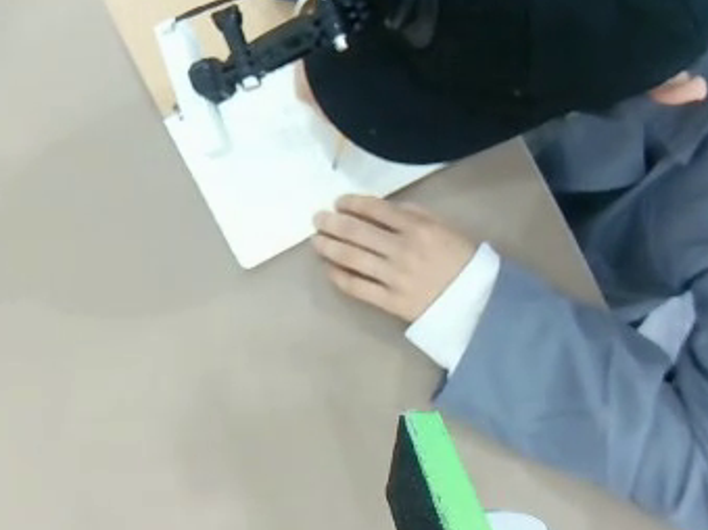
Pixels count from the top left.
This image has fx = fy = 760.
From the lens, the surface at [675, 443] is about 19 in away.
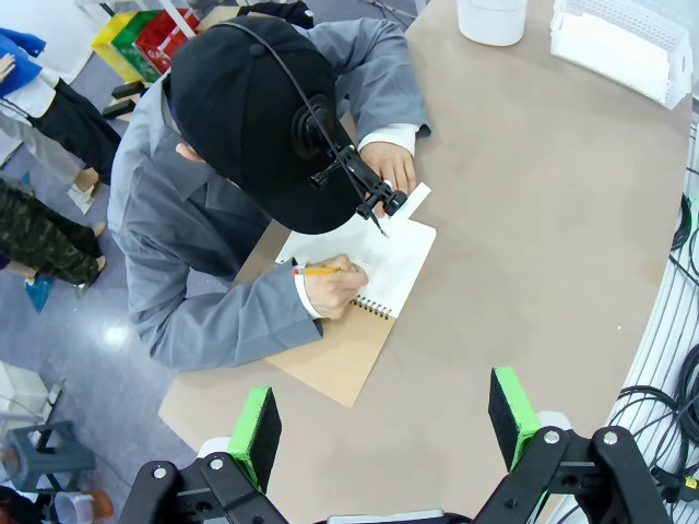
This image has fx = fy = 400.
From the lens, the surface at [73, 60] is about 100 in away.
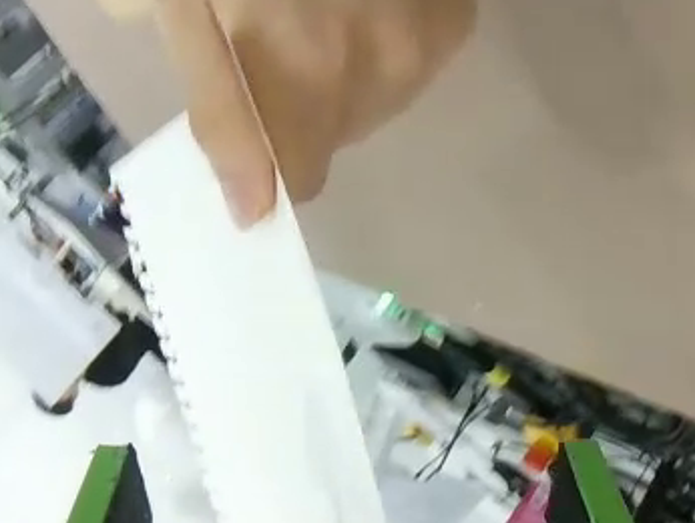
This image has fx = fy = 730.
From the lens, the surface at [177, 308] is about 9 in away.
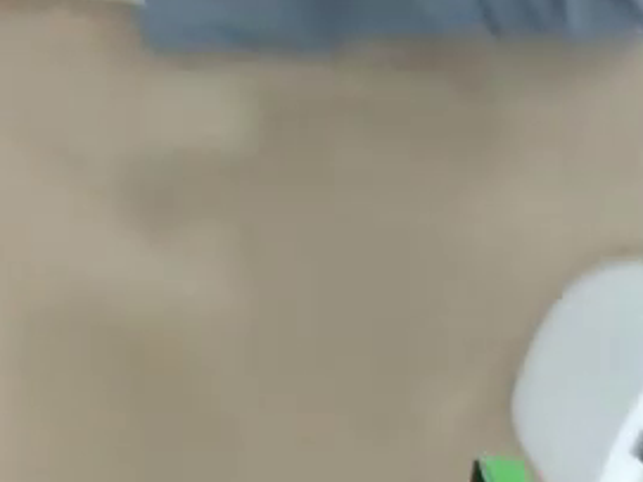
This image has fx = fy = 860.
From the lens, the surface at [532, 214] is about 17 in away.
